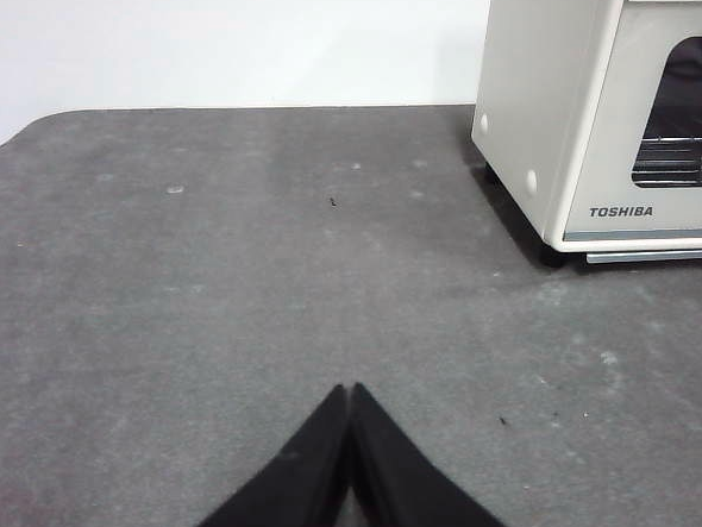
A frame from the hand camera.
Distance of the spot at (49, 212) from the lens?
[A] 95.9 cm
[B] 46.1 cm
B

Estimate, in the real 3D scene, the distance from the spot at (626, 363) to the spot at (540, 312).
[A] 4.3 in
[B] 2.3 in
B

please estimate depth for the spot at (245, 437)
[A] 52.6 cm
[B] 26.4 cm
B

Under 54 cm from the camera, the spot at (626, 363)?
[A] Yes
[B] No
A

